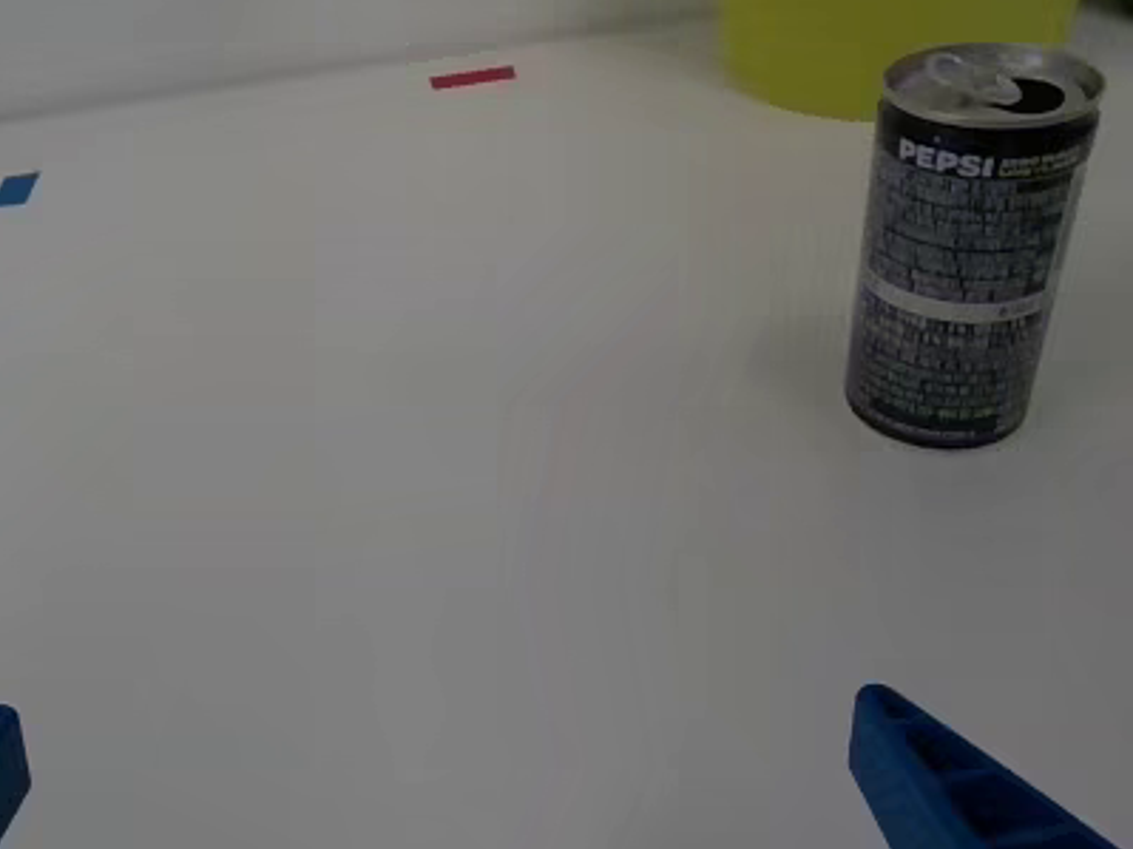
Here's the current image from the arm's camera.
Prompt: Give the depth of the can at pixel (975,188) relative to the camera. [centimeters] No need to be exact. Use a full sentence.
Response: The camera sees the can at pixel (975,188) at a depth of 27cm.

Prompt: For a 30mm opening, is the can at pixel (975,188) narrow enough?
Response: No.

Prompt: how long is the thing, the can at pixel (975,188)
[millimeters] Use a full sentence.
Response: Along its longest axis, the can at pixel (975,188) measures 111mm.

